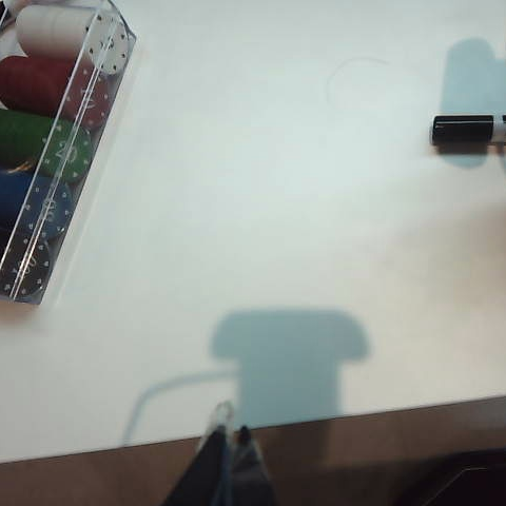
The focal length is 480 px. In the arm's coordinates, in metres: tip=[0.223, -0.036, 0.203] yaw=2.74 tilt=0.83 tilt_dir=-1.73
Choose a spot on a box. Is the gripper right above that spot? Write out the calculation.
Box: pixel (13, 168)
Spot straight below the gripper: (340, 417)
Error right in the image ~ -0.204 m
Error up in the image ~ 0.147 m
Image right, in the arm's axes = (cos(yaw), sin(yaw)) = (cos(2.74), sin(2.74)) = (-0.920, 0.391)
Image up, in the arm's axes = (-sin(yaw), cos(yaw)) = (-0.391, -0.920)
Move = error right * image right + error up * image up = -0.204 * (-0.920, 0.391) + 0.147 * (-0.391, -0.920) = (0.130, -0.215) m
Goal = tip + move = (0.223, -0.036) + (0.130, -0.215) = (0.353, -0.251) m
Length of the move = sqrt(0.130**2 + (-0.215)**2) = 0.251 m
Lined up (within 0.02 m)? 0.251 >= 0.02, so no
